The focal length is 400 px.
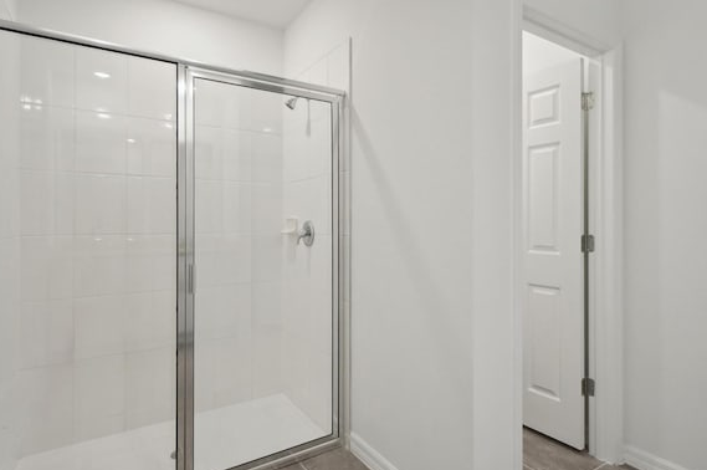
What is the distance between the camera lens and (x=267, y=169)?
77.1 inches

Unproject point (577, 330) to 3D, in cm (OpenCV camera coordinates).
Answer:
(113, 48, 198)

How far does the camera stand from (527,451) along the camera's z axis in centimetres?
202

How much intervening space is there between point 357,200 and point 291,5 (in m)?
1.43

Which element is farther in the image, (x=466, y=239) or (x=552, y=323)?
(x=552, y=323)

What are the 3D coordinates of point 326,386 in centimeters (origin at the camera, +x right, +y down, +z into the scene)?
(-14, 79, 212)

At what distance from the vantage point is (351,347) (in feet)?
6.92

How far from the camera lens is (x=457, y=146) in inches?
56.7

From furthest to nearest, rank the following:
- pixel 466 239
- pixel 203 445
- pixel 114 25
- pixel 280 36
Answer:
pixel 280 36 → pixel 114 25 → pixel 203 445 → pixel 466 239

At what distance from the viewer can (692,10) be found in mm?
1619

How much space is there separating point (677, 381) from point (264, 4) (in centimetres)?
300

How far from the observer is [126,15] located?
2381 mm

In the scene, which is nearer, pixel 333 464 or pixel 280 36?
pixel 333 464

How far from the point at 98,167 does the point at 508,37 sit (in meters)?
2.05

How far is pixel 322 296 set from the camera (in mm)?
2110

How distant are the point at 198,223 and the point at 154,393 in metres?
1.17

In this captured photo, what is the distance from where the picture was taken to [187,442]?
177cm

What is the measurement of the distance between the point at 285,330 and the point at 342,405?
509mm

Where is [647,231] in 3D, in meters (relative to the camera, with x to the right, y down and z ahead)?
(1.36, -0.01, 1.79)

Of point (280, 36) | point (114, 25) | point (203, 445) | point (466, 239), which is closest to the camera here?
point (466, 239)

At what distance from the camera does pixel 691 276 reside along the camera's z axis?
165 cm

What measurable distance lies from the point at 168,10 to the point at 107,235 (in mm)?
1445
